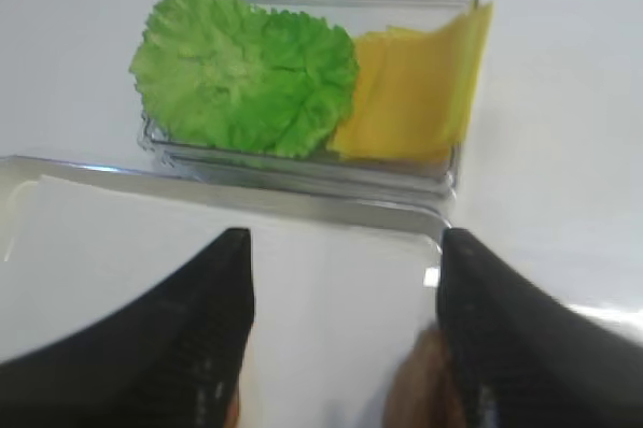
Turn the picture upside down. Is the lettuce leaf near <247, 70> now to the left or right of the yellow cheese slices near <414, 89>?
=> Right
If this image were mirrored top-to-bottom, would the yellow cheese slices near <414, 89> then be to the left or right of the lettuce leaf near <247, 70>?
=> Right
